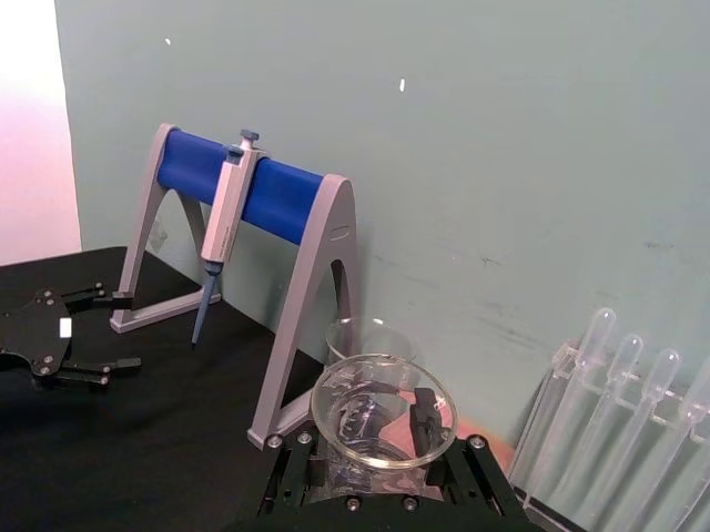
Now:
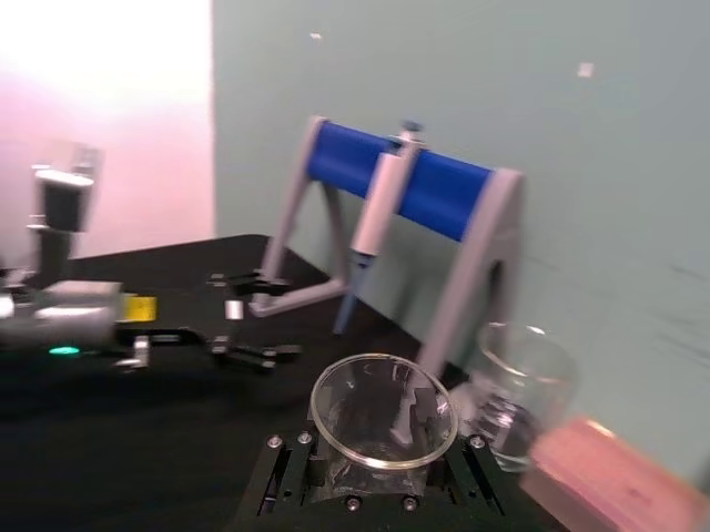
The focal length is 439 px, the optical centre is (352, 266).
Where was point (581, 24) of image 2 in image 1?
[395, 44]
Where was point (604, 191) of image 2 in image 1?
[425, 192]
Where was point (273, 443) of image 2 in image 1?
on the gripper
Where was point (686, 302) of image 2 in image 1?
[493, 287]
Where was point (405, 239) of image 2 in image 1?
[267, 245]
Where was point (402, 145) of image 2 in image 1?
[239, 154]
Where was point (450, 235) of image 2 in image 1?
[290, 239]
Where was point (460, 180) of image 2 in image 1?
[297, 186]
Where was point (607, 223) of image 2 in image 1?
[430, 221]
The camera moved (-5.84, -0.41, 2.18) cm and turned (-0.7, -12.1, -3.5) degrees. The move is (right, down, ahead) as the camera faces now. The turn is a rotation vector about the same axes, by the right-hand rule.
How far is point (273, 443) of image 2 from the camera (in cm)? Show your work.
In image 1: it moves with the camera, so can't triangulate
Depth by eye ≈ 14.8 cm
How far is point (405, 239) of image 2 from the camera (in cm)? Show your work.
In image 1: (267, 245)
Lens distortion: small
With the camera's turn undone = (267, 245) rotated by (0.7, 12.1, 3.5) degrees = (362, 238)
Disparity in x = 362 − 405 = -43 px
Pixels from centre = 362 − 352 = 10 px
Depth = (focal length × move right − pixels from centre × move ahead) / disparity = (439 × (-5.84) − 10 × 2.18) / (-43) = (-2563.76 − 21.8) / (-43) = -2585.56 / (-43) = 60.1 cm
